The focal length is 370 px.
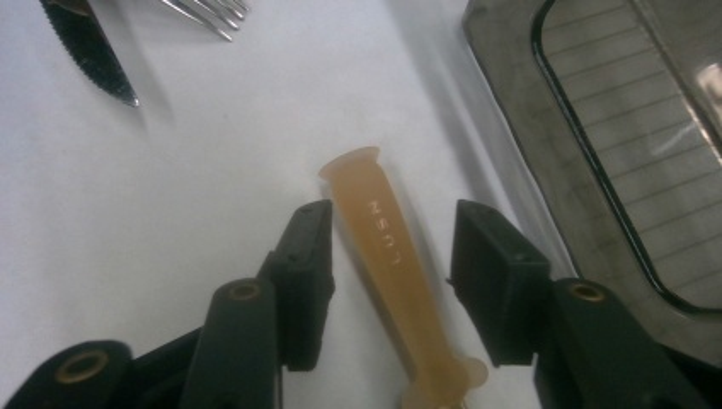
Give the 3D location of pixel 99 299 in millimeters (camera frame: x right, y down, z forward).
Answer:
(-84, 30, 118)

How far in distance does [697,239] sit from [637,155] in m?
0.04

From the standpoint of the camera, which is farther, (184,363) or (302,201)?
(302,201)

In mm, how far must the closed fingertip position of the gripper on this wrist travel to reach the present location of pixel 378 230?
6

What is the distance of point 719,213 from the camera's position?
0.427ft

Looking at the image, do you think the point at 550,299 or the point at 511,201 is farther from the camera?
the point at 511,201

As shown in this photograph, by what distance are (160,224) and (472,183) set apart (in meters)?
0.11

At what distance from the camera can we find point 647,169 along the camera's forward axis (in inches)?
5.22

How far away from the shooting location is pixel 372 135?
13.3cm

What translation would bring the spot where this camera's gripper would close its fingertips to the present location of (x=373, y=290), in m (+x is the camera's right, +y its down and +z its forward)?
(-0.004, 0.022, 0.009)

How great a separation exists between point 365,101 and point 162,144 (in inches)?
2.90

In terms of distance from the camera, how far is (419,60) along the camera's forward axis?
140 mm

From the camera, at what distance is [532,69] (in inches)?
4.37

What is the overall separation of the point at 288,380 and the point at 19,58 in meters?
0.15

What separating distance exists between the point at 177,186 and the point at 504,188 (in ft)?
0.37

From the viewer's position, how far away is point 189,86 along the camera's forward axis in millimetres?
135

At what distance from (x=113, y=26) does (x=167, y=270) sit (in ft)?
0.31

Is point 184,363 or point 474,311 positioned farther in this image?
point 474,311

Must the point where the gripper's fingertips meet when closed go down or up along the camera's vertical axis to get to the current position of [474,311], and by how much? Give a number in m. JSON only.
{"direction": "down", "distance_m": 0.018}

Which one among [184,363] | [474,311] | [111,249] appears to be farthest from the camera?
[111,249]

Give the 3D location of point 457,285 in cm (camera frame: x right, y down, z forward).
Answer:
(2.5, 2.1, 9.5)

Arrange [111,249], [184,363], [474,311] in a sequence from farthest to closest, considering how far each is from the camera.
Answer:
[111,249] > [474,311] > [184,363]

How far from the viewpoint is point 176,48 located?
0.14 metres

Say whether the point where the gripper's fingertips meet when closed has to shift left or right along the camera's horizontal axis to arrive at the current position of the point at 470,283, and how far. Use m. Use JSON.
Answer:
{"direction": "right", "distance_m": 0.017}

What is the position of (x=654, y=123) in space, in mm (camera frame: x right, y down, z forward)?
(109, -30, 136)

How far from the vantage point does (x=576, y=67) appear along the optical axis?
0.14 m

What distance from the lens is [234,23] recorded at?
141mm
